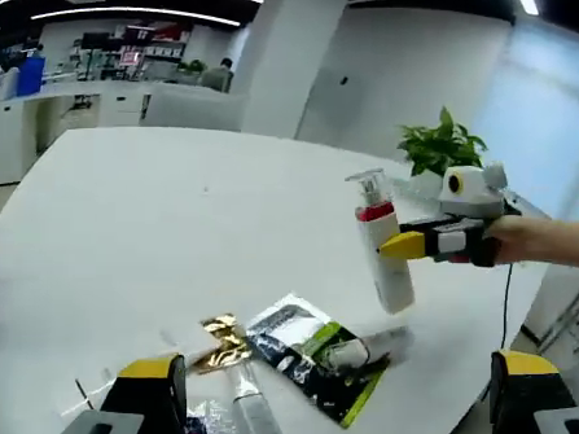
How far from the camera would you say the spot at [314, 228] is? Round it.
55 cm
What's the camera's distance to the spot at [371, 294]? Round it.
40 cm
Need the farther of the spot at [477, 74] and the spot at [539, 149] from the camera.
the spot at [477, 74]
From the camera, how far is the spot at [310, 376]? Round it.
25 cm
